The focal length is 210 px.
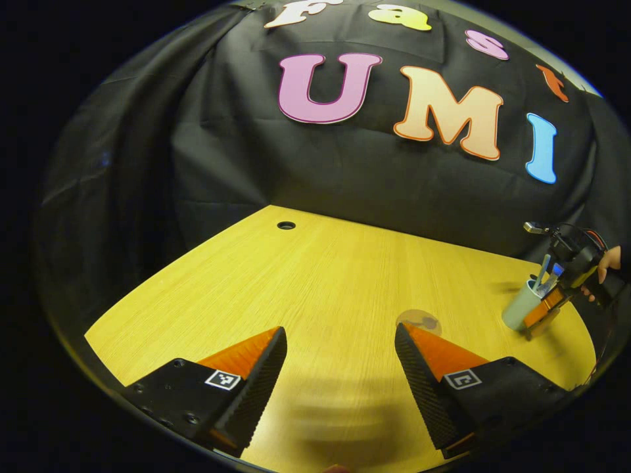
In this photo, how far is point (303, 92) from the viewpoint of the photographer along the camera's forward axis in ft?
1.575

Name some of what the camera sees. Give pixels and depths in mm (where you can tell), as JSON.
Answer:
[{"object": "coaster", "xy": [417, 319], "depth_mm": 292}, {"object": "cup", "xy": [519, 306]}]

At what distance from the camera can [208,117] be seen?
0.536 m

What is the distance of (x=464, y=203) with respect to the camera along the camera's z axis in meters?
0.510

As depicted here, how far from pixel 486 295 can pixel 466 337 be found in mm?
176

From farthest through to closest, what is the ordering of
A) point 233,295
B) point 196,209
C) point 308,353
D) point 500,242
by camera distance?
point 196,209
point 500,242
point 233,295
point 308,353

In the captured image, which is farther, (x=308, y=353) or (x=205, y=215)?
(x=205, y=215)

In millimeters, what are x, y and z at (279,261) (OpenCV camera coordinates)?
(-76, 57, 425)

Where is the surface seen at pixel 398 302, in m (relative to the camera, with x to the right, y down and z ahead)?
(0.144, 0.133, 0.333)

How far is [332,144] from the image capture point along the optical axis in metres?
0.552

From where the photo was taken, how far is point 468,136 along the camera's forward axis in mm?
410

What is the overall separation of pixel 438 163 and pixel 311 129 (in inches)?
14.97

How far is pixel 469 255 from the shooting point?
51.7 centimetres

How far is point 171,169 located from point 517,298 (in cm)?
106.5

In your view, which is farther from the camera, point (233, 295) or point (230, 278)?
point (230, 278)

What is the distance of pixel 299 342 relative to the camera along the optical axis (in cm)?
24.8

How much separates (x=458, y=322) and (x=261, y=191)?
681mm

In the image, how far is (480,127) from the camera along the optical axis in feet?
1.247
